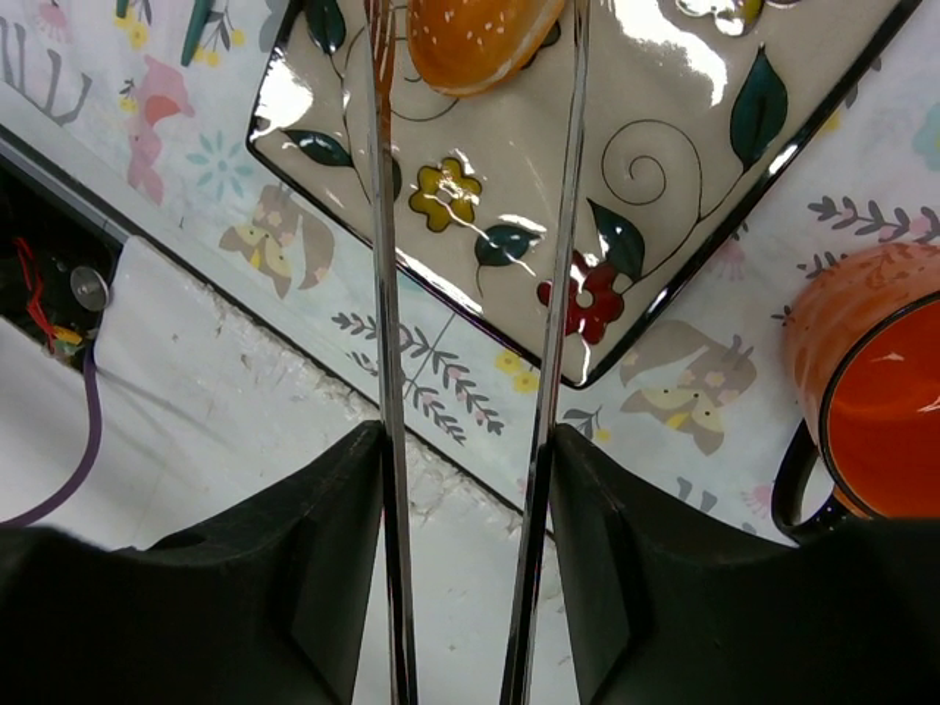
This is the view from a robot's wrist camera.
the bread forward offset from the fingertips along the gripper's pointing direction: 15 centimetres
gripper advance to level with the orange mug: 6 centimetres
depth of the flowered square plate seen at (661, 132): 24 centimetres
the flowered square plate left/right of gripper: Right
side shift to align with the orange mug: 17 centimetres right
